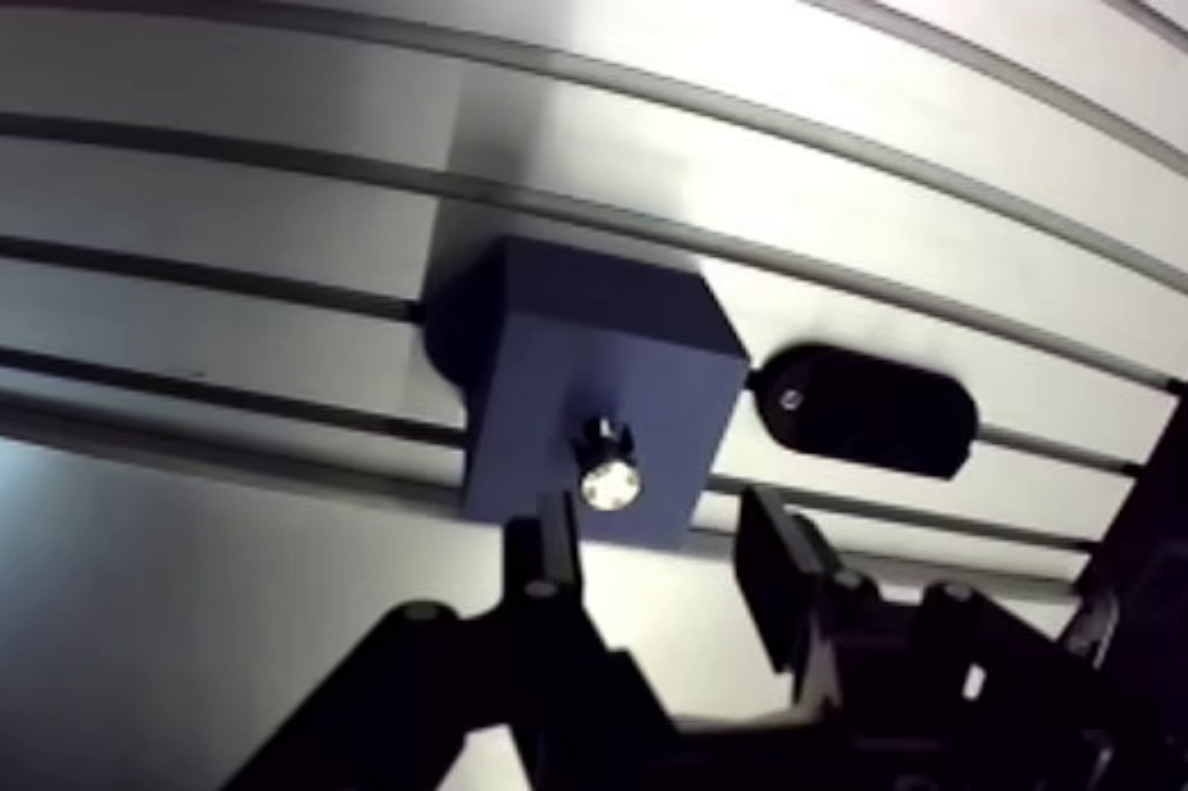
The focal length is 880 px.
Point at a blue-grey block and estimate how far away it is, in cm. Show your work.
Pixel: (612, 347)
Edge pixels: (482, 376), (728, 415)
Size in the image = √((728 - 482)² + (415 - 376)²) = 249 px
Actual size ≈ 7.6 cm
Depth = focal length · actual size / size in the image = 880 · 7.6 / 249 = 26.9 cm
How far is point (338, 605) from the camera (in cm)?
37.7
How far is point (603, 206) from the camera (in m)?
0.306
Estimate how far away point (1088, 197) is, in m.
0.290
